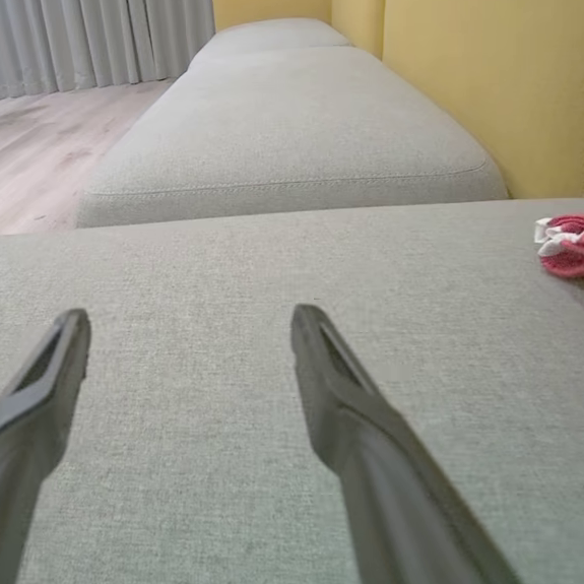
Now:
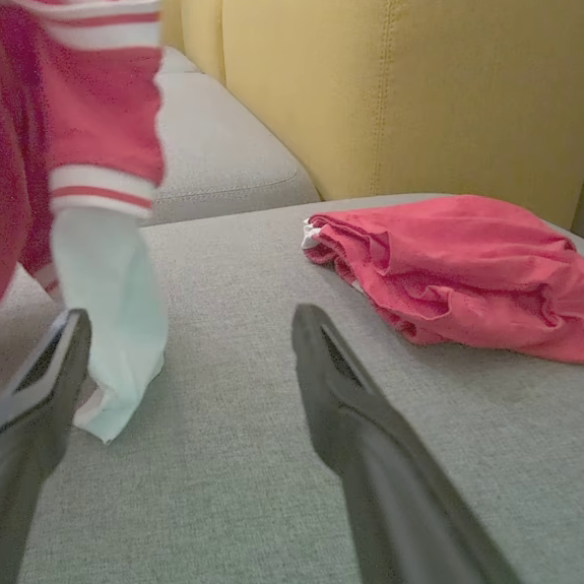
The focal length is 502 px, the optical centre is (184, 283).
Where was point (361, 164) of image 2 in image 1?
[575, 157]
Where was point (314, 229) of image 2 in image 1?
[564, 233]
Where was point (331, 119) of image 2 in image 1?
[538, 102]
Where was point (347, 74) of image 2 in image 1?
[571, 49]
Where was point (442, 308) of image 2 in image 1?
out of view
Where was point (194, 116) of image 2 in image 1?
[356, 92]
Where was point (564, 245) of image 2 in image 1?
out of view
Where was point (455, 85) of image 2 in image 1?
out of view
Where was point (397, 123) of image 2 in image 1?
out of view
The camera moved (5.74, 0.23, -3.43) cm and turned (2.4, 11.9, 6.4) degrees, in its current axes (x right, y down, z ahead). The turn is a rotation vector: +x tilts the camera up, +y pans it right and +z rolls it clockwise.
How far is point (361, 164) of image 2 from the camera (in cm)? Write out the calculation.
In image 1: (575, 157)
Lens distortion: too large to triangulate
Depth ≈ 63.4 cm
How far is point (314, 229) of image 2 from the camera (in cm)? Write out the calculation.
In image 1: (564, 233)
Lens distortion: too large to triangulate
Depth ≈ 35.7 cm
